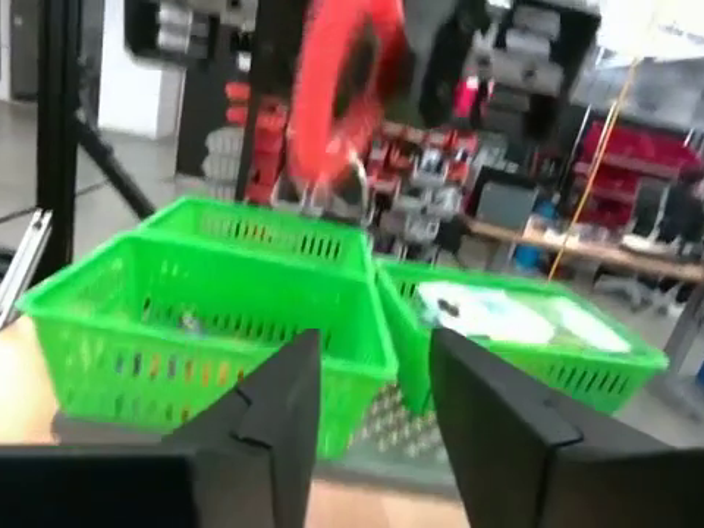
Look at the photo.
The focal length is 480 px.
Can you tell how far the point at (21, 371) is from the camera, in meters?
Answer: 0.447m.
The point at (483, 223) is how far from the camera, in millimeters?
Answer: 2184mm.
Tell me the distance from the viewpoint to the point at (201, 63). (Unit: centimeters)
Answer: 19.1cm.
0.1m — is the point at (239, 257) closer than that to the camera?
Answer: No.
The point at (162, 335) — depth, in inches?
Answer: 7.0in.
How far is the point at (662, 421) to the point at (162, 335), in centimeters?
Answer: 274.6cm.
